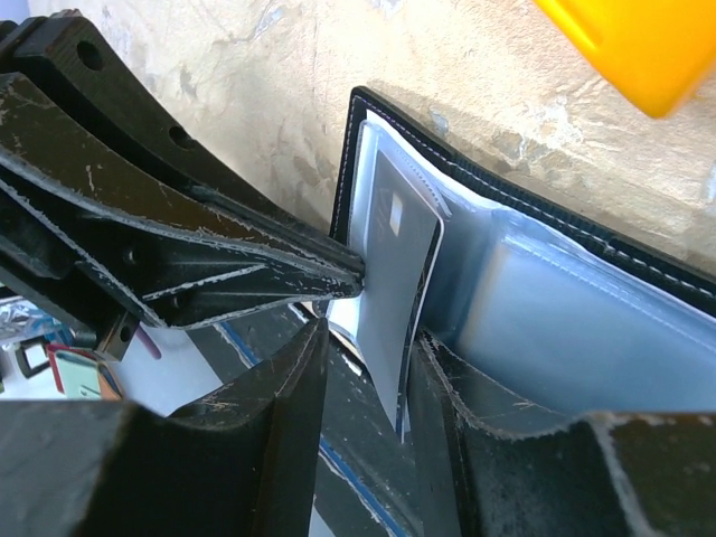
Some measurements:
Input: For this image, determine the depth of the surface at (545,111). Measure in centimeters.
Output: 11.3 centimeters, roughly.
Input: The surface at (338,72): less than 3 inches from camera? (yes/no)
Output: No
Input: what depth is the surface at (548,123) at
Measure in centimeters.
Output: Its depth is about 11.3 centimeters.
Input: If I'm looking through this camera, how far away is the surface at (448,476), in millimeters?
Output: About 68 millimeters from the camera.
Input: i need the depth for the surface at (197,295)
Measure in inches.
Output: Roughly 6.9 inches.
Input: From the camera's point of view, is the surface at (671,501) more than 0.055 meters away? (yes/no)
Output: No
